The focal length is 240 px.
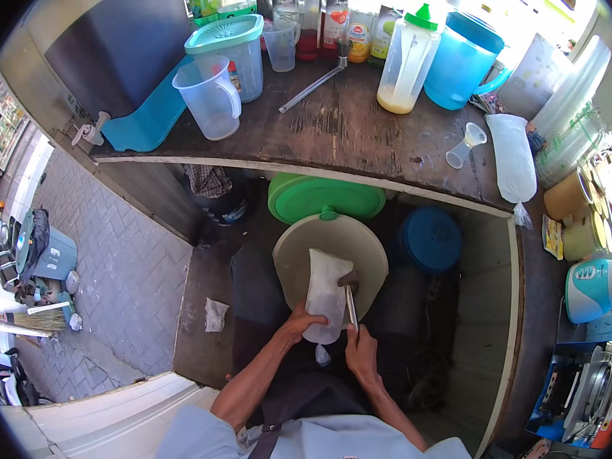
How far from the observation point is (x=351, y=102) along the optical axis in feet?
1.368

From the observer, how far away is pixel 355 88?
1.423ft

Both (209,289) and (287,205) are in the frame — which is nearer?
(287,205)

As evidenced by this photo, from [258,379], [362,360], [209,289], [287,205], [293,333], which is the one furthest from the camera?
[209,289]

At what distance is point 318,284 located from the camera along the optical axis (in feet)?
1.744

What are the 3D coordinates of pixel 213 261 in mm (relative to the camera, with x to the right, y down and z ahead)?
(-489, 166, 1171)

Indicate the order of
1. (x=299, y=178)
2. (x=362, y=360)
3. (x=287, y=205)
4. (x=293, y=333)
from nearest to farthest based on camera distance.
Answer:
(x=362, y=360) < (x=293, y=333) < (x=299, y=178) < (x=287, y=205)

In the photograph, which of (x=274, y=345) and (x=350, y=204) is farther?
(x=350, y=204)

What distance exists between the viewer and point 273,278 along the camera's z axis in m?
0.589

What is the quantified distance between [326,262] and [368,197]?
0.234 metres

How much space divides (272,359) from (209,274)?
0.833 metres

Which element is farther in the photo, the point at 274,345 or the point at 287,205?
the point at 287,205

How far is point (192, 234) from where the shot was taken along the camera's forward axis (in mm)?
1123

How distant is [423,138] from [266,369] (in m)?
0.547

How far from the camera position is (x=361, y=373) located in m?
0.403

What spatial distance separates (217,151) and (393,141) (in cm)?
31.4

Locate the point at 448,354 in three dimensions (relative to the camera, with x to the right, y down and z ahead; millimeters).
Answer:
(744, 661, 949)

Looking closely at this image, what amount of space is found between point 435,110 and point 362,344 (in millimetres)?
536

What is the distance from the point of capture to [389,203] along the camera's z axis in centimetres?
125.9

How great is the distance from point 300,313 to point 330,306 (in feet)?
0.239

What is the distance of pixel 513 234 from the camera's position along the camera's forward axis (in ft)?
1.141

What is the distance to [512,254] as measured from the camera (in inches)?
13.57

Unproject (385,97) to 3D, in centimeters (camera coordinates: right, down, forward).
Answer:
(14.9, -25.1, 37.7)
